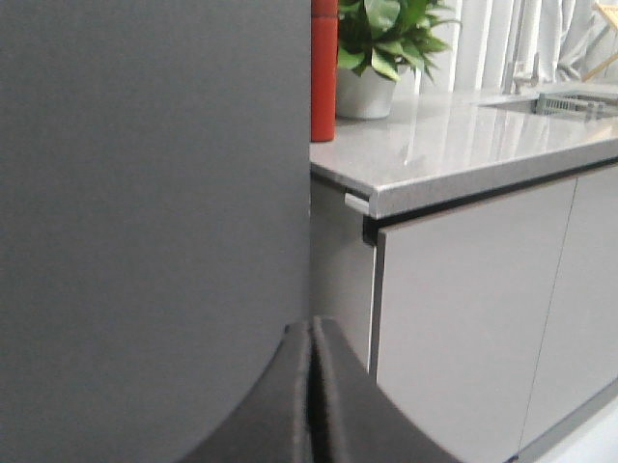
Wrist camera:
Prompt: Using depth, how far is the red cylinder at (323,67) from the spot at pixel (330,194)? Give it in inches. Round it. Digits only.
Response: 9

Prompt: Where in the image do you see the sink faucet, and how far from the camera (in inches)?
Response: (536,79), 64 inches

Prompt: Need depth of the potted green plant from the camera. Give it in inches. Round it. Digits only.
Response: 39

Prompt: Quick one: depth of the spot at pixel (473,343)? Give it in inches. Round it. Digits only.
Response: 36

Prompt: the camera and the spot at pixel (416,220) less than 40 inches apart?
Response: yes

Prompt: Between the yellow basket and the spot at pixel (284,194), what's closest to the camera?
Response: not in view

